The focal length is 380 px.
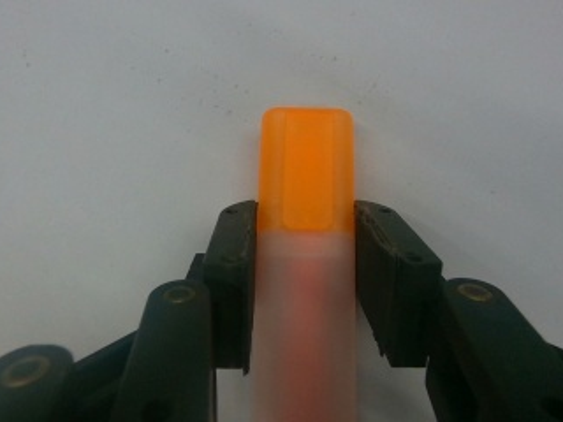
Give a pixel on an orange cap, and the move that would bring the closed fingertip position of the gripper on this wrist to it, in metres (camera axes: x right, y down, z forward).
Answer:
(305, 162), offset (0.000, -0.018, -0.020)

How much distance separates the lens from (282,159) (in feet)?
0.30

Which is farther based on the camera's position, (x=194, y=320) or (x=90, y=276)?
(x=90, y=276)

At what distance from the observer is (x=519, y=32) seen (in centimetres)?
12.6

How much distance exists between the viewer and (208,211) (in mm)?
115

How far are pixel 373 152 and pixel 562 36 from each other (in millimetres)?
75

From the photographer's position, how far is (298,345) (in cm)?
8.4

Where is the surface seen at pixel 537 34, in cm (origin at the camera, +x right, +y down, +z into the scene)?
(8.4, -5.8, 12.6)

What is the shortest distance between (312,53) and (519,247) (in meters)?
0.09

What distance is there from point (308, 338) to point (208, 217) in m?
0.05

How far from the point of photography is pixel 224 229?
0.273 ft

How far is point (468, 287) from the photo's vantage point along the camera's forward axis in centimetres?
7.1

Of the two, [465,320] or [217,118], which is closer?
[465,320]

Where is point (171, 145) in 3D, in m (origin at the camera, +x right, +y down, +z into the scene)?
(-0.035, -0.021, 0.120)

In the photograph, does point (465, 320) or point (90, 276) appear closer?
point (465, 320)

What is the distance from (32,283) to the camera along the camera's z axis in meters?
0.11

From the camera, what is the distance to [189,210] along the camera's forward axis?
0.377 feet

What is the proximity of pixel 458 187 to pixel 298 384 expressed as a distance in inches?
2.92
